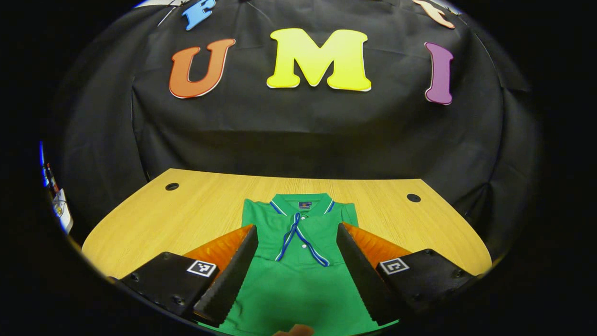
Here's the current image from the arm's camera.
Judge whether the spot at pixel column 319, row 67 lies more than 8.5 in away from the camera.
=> yes
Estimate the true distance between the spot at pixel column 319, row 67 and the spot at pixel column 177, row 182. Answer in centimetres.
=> approx 75 cm
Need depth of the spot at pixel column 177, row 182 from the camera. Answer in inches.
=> That's 20 in.
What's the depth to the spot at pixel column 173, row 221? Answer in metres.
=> The depth is 0.31 m.
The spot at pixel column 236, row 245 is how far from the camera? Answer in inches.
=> About 4 in from the camera.
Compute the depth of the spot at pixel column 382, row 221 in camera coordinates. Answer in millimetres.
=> It's about 375 mm away.
